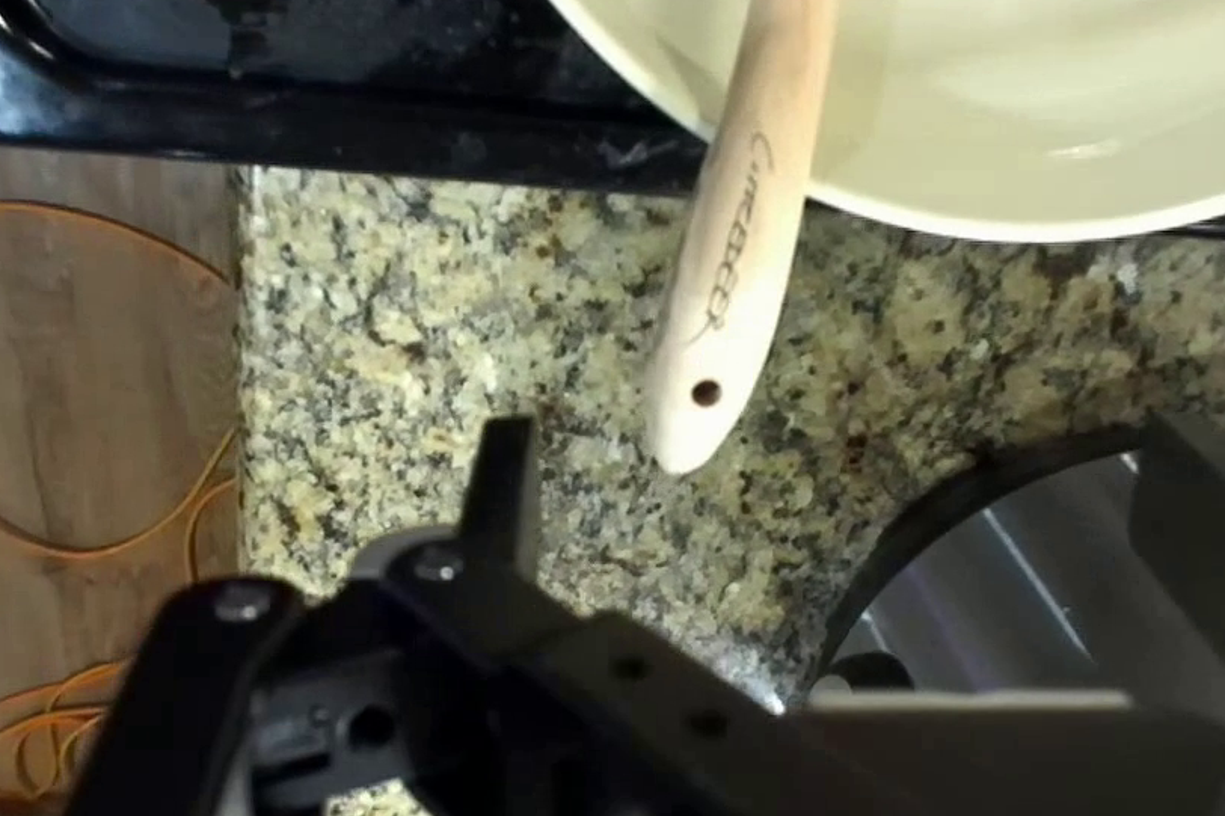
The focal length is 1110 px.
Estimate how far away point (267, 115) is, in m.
0.268
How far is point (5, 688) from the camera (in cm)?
145.2
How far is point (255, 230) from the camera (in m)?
0.344
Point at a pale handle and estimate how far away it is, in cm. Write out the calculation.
Location: (742, 220)
Edge pixels: (718, 126), (813, 150)
Size in pixels = √((813 − 718)² + (150 − 126)²) = 98 px
True size ≈ 1.9 cm
Depth = focal length × true size / size in pixels = 1110 × 1.9 / 98 = 21.5 cm
